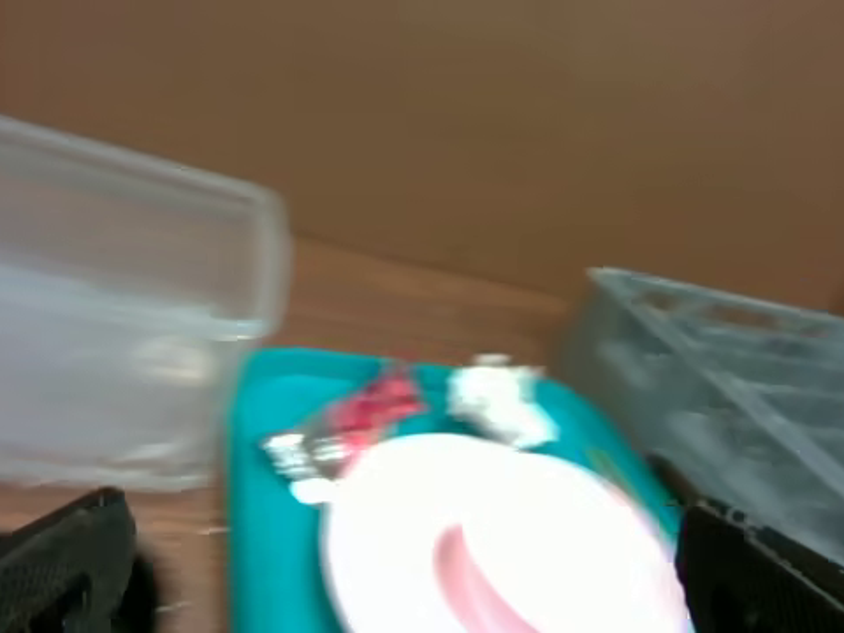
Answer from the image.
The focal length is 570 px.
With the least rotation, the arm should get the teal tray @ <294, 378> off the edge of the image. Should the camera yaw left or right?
right
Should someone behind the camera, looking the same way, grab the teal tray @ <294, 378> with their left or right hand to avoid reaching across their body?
left
